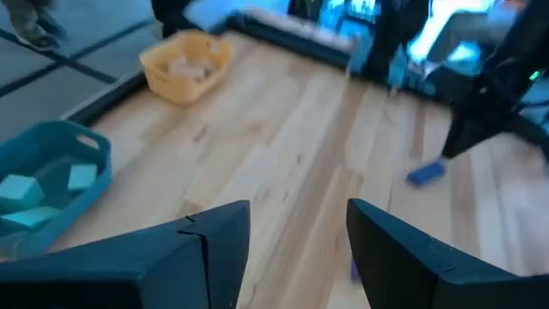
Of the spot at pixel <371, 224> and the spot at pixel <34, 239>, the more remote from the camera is the spot at pixel <34, 239>.
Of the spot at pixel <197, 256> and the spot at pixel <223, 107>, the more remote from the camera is the spot at pixel <223, 107>.
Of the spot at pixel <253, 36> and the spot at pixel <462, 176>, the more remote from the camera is the spot at pixel <253, 36>.
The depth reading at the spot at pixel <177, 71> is 21 inches.
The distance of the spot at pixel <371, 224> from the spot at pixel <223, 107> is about 19 inches.
